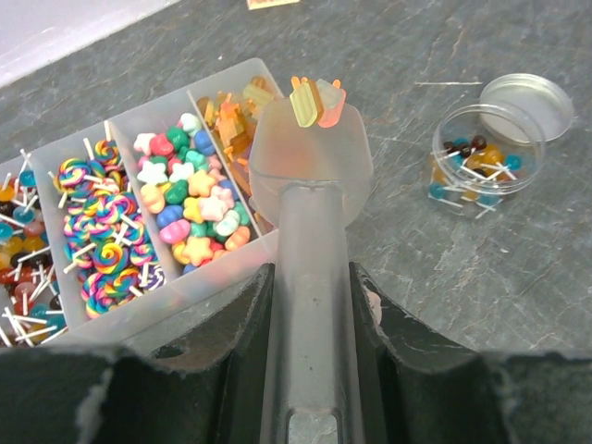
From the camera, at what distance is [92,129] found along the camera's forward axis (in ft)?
1.153

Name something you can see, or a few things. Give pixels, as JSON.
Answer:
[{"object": "clear scoop", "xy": [312, 171]}]

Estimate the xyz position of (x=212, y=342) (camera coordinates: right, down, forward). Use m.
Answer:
(-0.017, 0.024, 0.081)

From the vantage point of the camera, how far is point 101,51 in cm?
48.3

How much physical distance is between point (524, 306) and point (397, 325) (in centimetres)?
26.3

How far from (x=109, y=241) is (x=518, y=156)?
0.347 metres

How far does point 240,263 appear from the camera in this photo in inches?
11.94

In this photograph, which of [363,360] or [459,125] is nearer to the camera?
[363,360]

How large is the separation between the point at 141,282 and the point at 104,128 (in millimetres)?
145

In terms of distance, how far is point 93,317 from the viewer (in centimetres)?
30.4

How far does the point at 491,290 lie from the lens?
12.08 inches

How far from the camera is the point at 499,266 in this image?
31.4 cm

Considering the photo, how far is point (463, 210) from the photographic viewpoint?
33.9 cm

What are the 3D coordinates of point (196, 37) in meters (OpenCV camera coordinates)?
(-0.116, -0.217, 0.477)

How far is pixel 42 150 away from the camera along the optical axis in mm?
349

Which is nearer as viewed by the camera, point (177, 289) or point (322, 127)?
point (322, 127)

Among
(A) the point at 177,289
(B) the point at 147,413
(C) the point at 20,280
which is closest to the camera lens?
(B) the point at 147,413

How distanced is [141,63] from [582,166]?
18.50 inches
